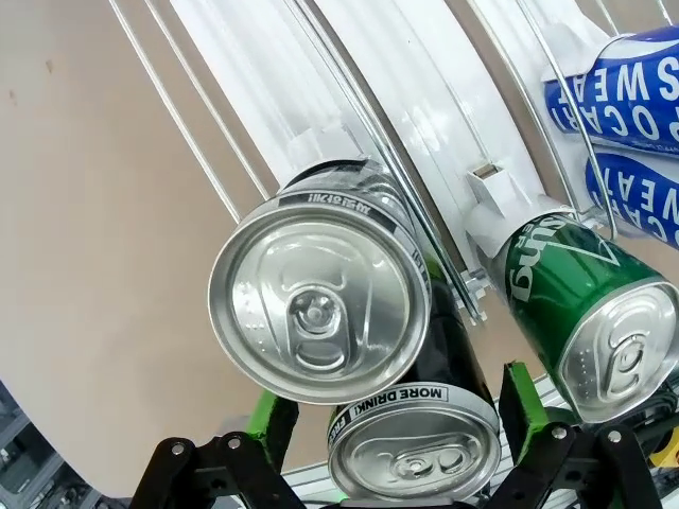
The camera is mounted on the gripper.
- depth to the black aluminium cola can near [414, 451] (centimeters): 10.3
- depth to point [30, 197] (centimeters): 24.8
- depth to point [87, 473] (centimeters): 39.3
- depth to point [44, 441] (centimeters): 145.2
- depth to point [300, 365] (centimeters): 9.5
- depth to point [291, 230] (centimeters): 8.5
